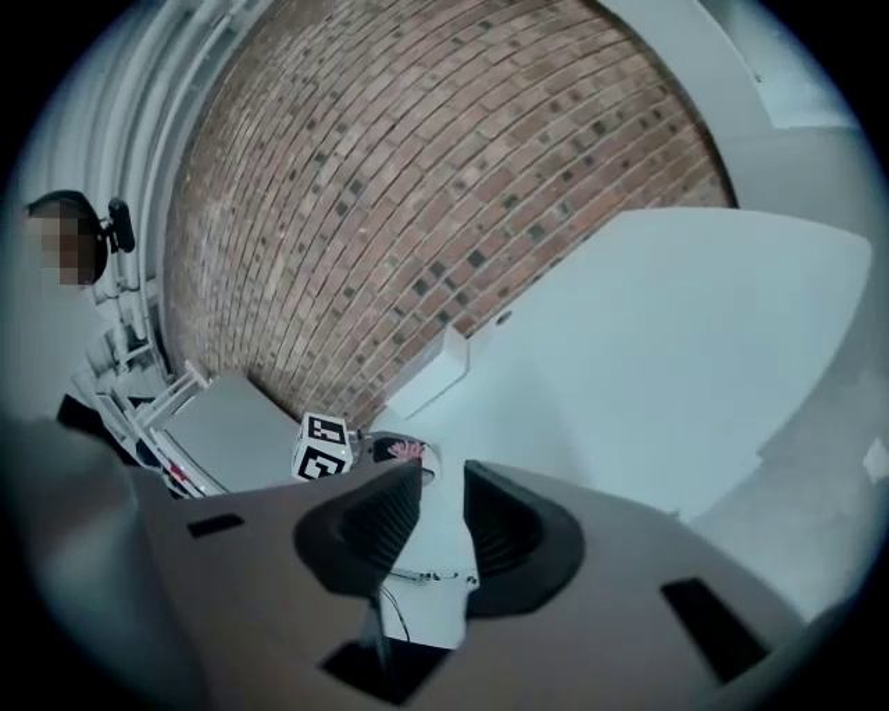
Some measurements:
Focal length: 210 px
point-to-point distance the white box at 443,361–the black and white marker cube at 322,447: 32.9 cm
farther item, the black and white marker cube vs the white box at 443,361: the white box
